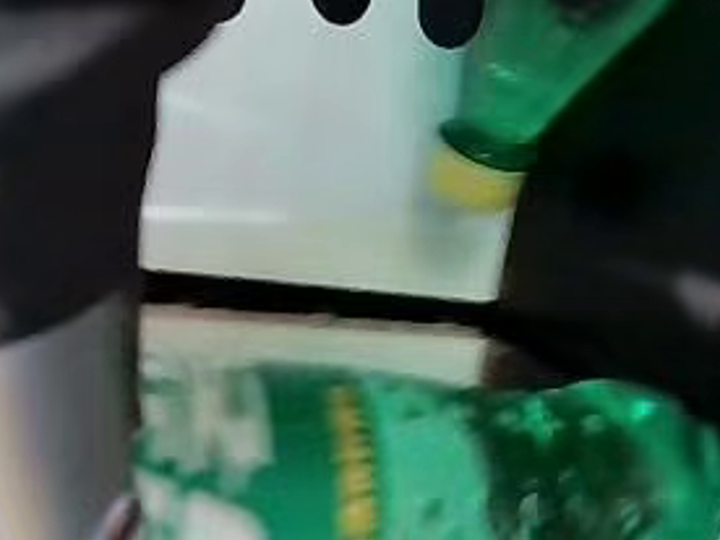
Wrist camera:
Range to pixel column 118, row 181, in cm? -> 6.5 cm
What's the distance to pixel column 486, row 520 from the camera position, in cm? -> 18.0 cm
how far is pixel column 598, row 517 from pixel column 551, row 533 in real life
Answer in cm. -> 1.3 cm
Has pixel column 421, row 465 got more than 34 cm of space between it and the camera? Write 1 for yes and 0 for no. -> 0
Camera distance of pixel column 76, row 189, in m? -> 0.062 m
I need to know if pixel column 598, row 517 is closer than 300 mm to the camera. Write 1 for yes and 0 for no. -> 1
